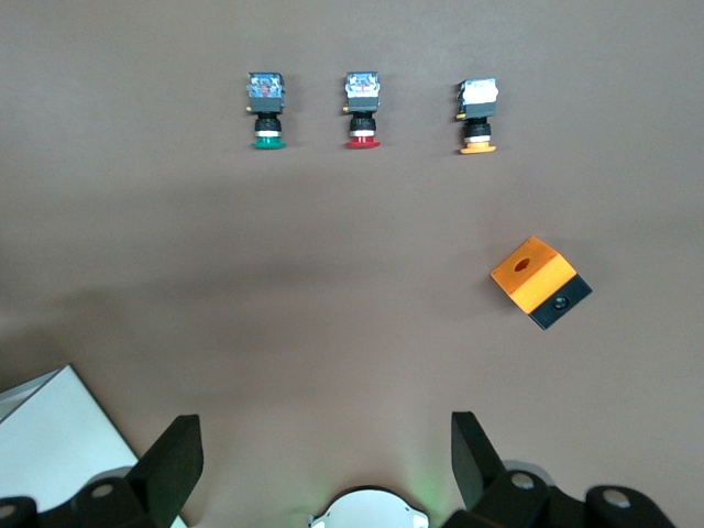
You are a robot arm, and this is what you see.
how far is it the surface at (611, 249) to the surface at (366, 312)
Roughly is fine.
32 cm
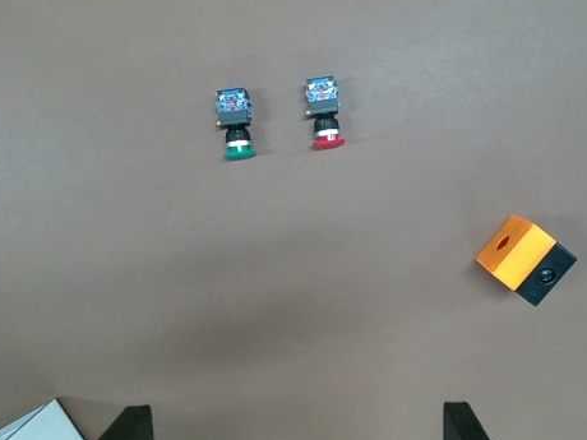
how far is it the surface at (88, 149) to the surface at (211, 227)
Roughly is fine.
18 cm
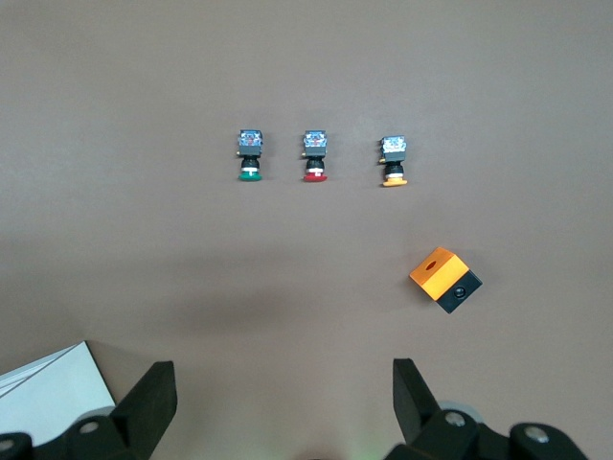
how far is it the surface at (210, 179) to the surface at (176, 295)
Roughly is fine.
21 cm
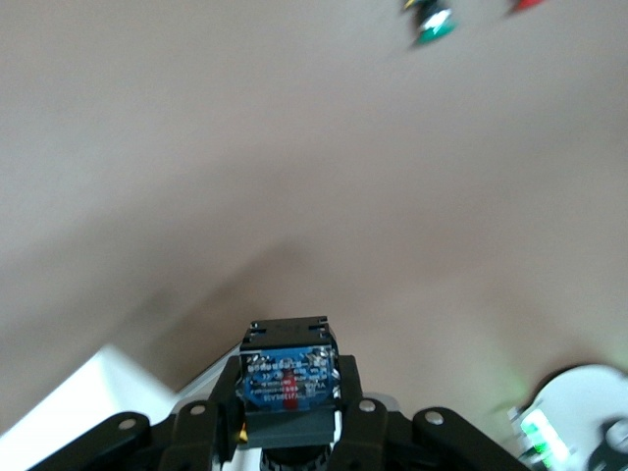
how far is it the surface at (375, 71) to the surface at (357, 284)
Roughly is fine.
27 cm
